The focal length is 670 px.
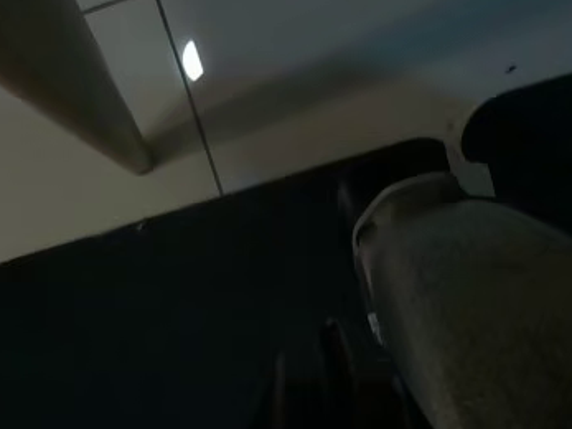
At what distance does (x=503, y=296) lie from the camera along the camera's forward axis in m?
0.15

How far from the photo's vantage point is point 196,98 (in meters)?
0.63

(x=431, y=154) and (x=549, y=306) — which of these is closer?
(x=549, y=306)

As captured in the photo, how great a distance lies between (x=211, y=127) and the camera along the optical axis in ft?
2.07

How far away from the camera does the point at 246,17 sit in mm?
633

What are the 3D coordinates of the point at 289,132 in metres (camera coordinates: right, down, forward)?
(0.003, -0.074, 0.630)

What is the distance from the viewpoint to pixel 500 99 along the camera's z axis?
619mm

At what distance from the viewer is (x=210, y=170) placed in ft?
2.06

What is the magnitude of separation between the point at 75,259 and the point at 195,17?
0.819ft

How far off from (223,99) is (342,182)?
133mm

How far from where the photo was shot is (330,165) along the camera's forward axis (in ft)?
2.07

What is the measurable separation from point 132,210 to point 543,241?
507 mm

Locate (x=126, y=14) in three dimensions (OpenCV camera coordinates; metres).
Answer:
(-0.146, -0.181, 0.632)

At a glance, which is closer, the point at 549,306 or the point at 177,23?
the point at 549,306

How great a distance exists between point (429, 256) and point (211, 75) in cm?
48.0

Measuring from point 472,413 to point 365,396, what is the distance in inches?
2.05

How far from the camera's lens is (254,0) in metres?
0.63

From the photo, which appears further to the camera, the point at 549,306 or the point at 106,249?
the point at 106,249

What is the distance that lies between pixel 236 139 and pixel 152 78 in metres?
0.10

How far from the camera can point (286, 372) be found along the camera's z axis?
8.8 cm

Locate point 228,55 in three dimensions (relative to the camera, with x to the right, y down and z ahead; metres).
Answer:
(-0.053, -0.145, 0.633)
